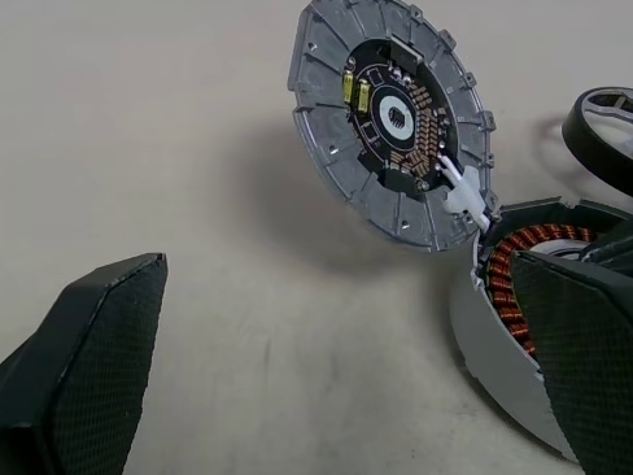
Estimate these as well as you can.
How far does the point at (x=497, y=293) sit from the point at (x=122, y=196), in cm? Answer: About 12.6 cm.
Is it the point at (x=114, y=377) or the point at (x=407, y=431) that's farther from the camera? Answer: The point at (x=407, y=431) is further away.
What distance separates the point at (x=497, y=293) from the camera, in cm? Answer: It's roughly 15.5 cm from the lens.
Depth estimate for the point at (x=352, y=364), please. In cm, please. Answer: Roughly 15.8 cm.
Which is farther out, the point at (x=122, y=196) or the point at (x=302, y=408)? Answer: That would be the point at (x=122, y=196).
